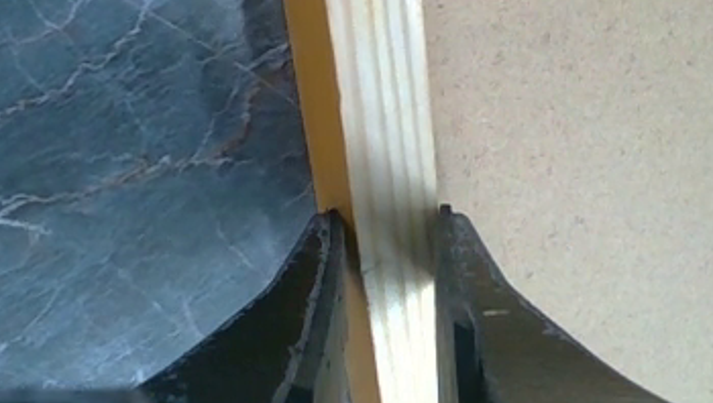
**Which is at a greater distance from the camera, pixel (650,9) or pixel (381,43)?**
Pixel (650,9)

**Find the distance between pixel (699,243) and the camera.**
0.204m

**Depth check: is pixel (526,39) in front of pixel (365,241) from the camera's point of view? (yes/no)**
No

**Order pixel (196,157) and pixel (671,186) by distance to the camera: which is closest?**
Pixel (196,157)

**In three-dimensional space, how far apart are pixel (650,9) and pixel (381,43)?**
0.062m

